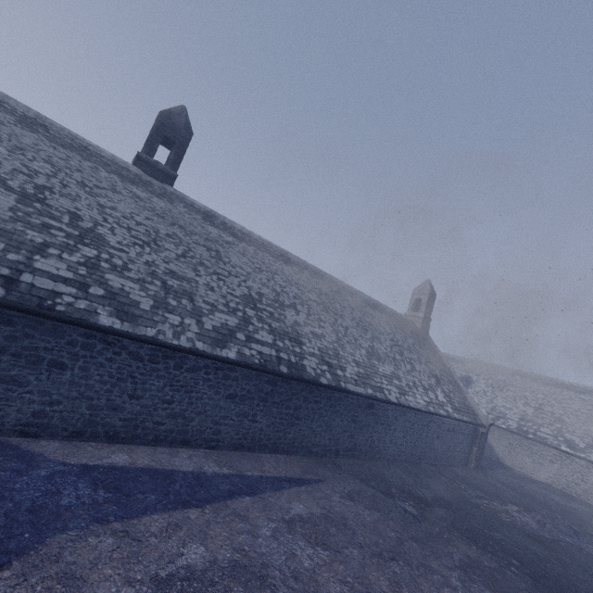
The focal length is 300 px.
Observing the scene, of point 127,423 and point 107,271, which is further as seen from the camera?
point 107,271

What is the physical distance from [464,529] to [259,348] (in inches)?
361

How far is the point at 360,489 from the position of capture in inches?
405

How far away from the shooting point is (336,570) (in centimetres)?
602

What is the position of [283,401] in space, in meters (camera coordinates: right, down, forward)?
(-0.49, 3.85, 10.86)

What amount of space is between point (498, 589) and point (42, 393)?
11948mm

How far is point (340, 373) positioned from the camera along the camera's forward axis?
42.5 feet

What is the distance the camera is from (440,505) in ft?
37.2

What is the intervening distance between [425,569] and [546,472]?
81.5 ft

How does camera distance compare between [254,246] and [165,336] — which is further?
[254,246]

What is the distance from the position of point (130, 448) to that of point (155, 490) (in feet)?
6.13

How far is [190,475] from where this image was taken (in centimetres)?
759

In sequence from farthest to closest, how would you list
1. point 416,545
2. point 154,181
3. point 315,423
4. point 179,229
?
point 154,181 → point 179,229 → point 315,423 → point 416,545

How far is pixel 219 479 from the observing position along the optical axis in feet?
25.8

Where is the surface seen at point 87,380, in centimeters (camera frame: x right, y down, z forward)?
(-523, 210, 743)

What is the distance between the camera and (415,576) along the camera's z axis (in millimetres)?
6652

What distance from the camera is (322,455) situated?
12.2 m

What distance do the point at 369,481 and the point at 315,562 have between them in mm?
6027

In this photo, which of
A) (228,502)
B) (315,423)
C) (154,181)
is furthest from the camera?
(154,181)

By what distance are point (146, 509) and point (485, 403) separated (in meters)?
33.0

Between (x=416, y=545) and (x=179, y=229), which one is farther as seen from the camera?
(x=179, y=229)

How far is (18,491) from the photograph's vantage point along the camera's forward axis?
5.27m

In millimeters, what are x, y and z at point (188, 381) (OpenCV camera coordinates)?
(-3225, 2533, 8859)
